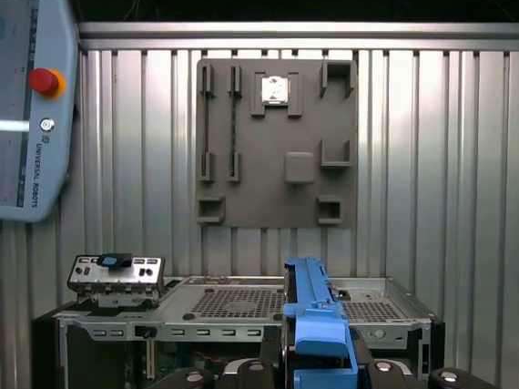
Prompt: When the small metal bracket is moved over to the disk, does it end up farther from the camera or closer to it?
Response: closer

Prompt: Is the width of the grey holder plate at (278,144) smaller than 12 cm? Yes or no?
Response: No

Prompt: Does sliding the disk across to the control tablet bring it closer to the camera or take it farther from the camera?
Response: farther

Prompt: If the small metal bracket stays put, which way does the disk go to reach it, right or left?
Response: left

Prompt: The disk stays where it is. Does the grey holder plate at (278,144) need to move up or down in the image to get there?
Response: down

